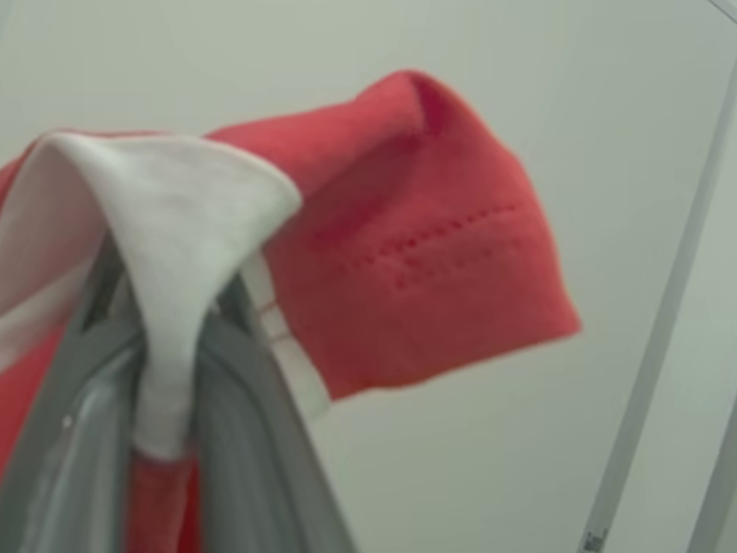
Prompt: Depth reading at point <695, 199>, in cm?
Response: ~118.6 centimetres

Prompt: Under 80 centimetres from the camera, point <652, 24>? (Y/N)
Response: N

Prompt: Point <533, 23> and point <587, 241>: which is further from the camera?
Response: point <587, 241>

